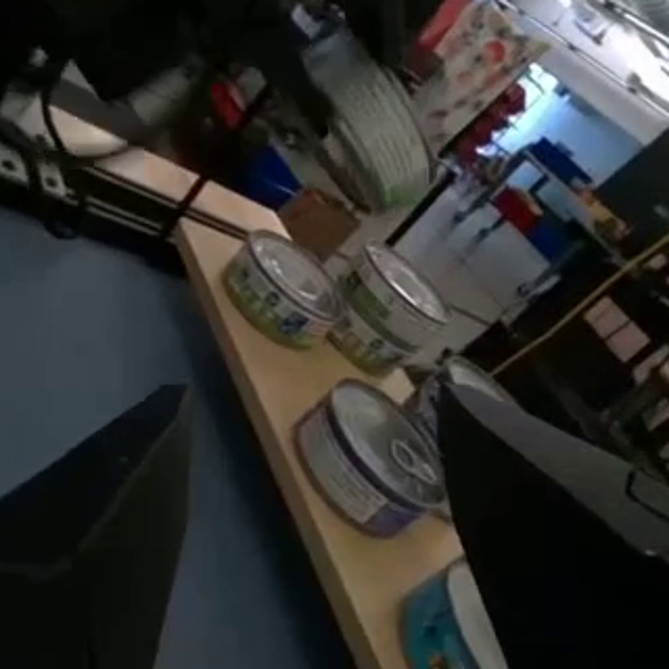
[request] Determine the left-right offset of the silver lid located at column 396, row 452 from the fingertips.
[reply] 0.068 m to the right
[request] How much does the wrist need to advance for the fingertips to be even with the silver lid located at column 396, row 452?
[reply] 0.220 m
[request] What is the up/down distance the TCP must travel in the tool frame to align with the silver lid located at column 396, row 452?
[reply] 0.152 m down
